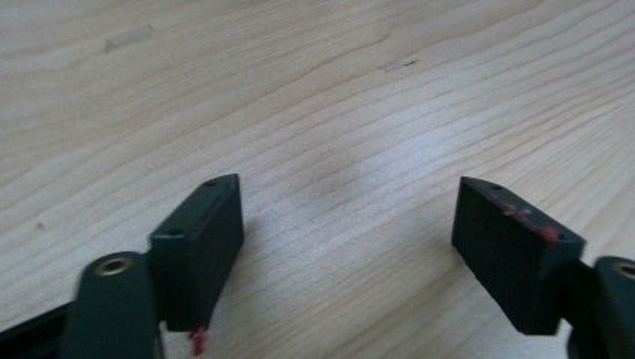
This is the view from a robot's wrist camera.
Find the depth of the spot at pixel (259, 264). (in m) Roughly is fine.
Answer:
The spot at pixel (259, 264) sits about 0.10 metres away.
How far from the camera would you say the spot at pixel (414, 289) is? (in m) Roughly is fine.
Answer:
Maybe 0.10 metres.
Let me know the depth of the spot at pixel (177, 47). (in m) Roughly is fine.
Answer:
Its depth is about 0.15 metres.
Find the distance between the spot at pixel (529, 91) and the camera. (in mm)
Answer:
Its depth is about 143 millimetres.
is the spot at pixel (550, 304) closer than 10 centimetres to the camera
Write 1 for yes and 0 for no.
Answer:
1
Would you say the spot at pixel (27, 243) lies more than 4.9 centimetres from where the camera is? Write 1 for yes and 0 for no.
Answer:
1
